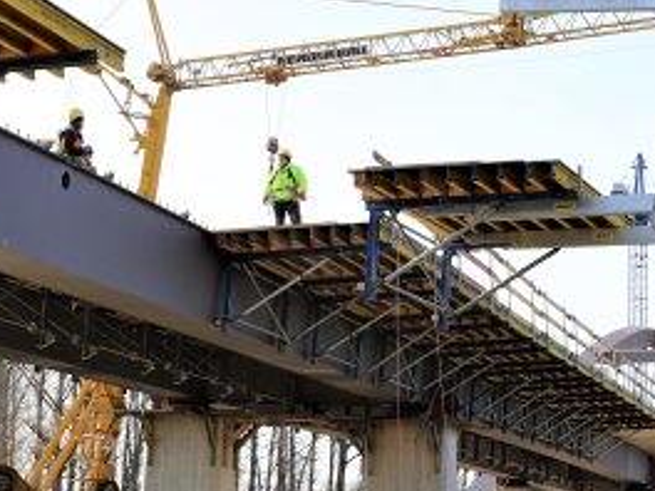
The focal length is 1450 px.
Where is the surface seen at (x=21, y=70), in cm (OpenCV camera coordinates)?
(-258, -148, 1249)

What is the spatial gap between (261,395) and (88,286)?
9508 millimetres

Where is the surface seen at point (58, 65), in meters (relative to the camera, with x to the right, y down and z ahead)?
(-2.24, -1.50, 12.34)

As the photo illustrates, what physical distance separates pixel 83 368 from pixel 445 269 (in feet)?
19.2

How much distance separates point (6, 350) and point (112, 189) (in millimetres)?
3945

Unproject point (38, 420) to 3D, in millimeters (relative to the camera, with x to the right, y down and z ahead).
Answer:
(-11610, 7062, 59492)

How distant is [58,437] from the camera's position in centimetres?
3379

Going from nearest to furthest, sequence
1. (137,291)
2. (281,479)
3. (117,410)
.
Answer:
1. (137,291)
2. (117,410)
3. (281,479)

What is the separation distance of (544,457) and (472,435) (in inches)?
333

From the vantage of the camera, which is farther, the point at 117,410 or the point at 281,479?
the point at 281,479

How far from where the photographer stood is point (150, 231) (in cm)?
1775

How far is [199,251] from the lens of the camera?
19024mm

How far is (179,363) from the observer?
22.2 metres

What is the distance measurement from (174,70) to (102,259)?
34.2 meters

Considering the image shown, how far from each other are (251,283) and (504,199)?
4077mm

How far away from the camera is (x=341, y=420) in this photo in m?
27.4

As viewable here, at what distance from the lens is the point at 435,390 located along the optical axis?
2716 cm

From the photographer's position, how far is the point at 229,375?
2415 centimetres

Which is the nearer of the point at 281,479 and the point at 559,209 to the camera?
the point at 559,209

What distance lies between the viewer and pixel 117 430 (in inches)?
1304

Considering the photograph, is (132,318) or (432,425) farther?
(432,425)

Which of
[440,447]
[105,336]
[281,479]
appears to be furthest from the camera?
[281,479]

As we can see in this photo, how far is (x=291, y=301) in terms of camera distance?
21778 mm
